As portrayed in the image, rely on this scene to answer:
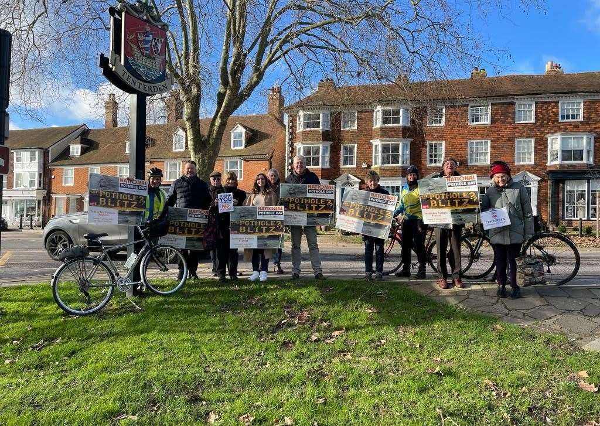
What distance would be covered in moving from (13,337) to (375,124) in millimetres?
29453

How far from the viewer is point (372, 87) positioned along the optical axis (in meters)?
10.6

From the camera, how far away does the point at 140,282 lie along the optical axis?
5742mm

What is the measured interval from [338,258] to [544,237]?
618 cm

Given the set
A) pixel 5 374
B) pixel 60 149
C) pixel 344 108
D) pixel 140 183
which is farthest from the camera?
pixel 60 149

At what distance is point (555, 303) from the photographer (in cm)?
523

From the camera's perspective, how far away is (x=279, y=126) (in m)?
34.4

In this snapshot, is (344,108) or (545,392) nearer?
(545,392)

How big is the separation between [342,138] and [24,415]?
3037cm

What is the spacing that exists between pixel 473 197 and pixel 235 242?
12.6 feet

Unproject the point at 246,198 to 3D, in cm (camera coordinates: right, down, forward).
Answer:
(-94, -26, 689)

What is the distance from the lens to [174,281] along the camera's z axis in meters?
6.32

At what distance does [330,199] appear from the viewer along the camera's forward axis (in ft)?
21.6

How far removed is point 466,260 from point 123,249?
237 inches

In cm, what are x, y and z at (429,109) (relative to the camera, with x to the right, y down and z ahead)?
(346, -275, 1034)

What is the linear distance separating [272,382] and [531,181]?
30813 mm

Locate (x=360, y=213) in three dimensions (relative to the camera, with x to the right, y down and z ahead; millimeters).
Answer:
(984, 10, 6363)

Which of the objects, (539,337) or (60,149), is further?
(60,149)

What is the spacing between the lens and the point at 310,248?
6652 mm

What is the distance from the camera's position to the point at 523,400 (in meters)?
3.17

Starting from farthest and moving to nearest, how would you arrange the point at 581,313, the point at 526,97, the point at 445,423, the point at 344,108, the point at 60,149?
the point at 60,149 → the point at 526,97 → the point at 344,108 → the point at 581,313 → the point at 445,423

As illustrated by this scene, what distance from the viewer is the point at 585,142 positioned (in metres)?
27.9

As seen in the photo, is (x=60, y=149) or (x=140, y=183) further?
(x=60, y=149)
